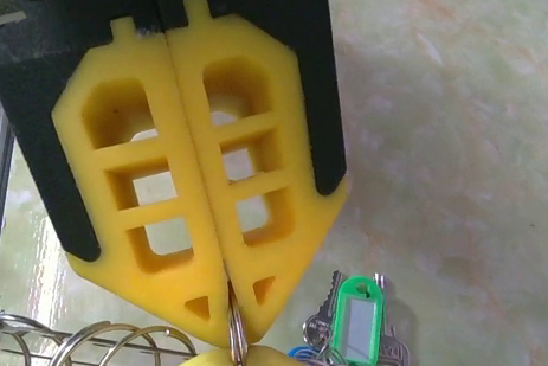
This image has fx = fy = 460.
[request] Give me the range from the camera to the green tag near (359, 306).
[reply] Estimated at 22.0 centimetres.
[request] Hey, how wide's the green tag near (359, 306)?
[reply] Somewhere near 2.2 centimetres.
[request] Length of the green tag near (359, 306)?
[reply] 4.1 centimetres or so.
